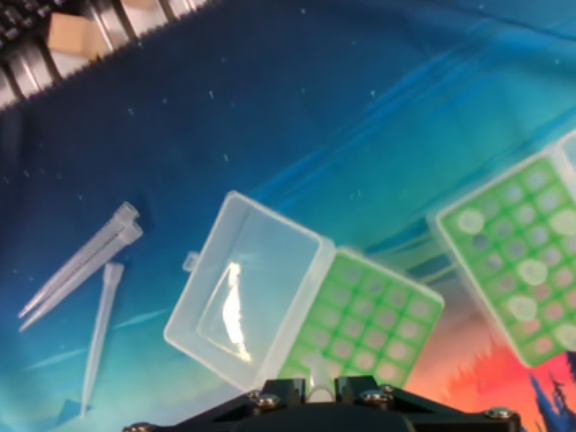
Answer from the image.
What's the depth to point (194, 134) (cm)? 57.2
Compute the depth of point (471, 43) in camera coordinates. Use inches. 21.2
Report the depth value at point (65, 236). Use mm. 590
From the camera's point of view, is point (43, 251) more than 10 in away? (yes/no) yes
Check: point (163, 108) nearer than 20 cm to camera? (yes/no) no
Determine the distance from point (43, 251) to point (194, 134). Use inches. 7.2
